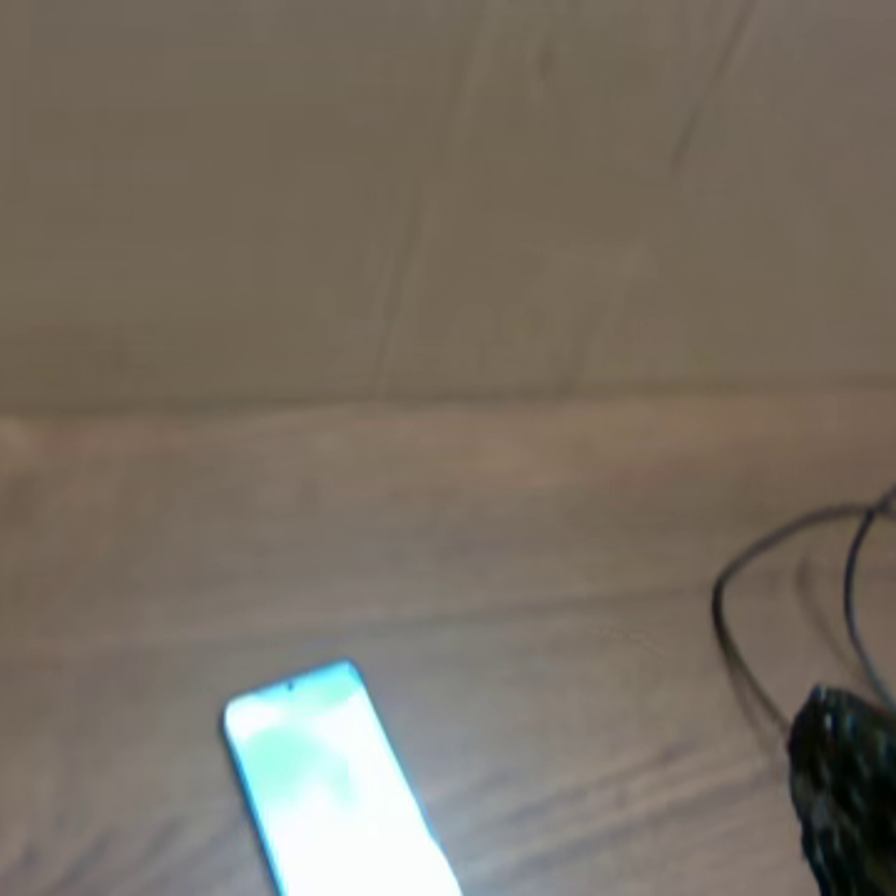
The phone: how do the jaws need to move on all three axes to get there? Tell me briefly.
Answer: About 0.5 cm to the left, 25.0 cm down and 19.2 cm forward.
